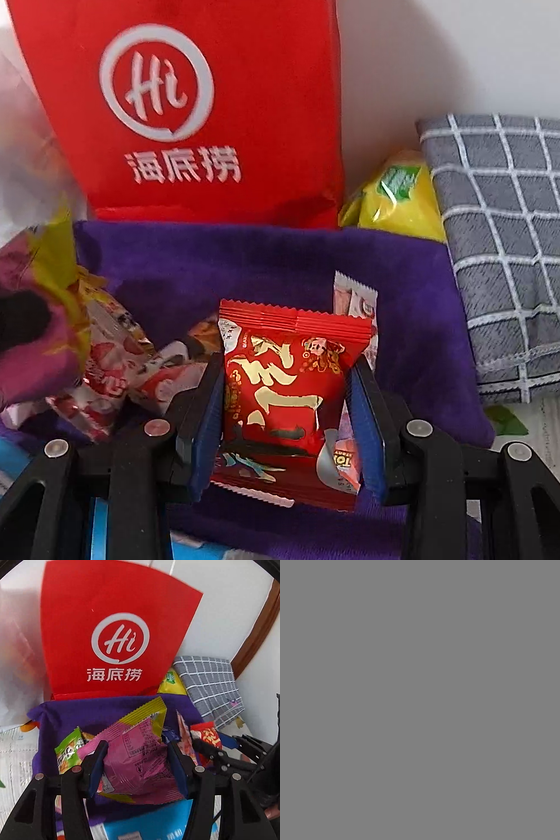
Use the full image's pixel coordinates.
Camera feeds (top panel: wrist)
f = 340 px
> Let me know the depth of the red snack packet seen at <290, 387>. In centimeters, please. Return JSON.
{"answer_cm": 9.8}
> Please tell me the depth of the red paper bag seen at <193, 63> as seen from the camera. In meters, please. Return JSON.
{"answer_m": 0.168}
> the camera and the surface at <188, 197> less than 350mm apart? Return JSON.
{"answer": true}
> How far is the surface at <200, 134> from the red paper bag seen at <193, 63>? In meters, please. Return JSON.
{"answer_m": 0.050}
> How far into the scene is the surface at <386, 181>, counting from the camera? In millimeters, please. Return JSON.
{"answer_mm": 252}
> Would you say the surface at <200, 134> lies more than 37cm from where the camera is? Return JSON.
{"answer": false}
